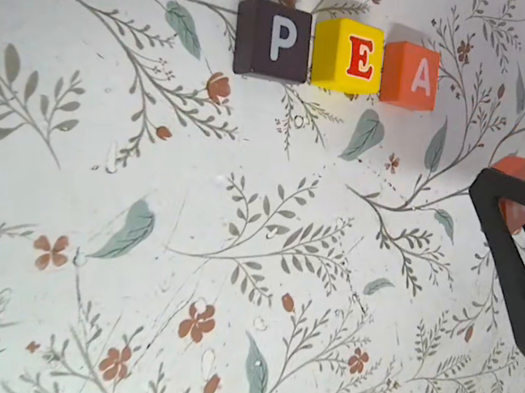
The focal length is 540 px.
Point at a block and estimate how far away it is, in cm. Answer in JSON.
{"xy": [274, 29], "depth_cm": 23.2}
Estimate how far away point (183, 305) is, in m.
0.23
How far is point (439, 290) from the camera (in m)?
0.35
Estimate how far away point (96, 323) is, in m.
0.21
